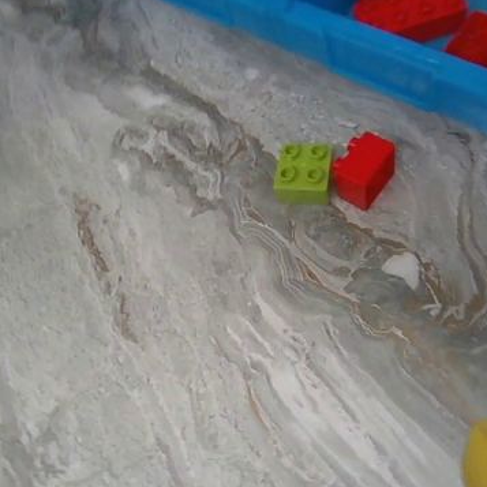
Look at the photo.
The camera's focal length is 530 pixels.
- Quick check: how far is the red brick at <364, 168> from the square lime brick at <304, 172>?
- Around 3.7 cm, point to point.
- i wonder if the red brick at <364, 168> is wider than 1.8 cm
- yes
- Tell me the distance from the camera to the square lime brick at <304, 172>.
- It's about 31.6 cm away.
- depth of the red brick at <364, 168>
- About 29.3 cm.
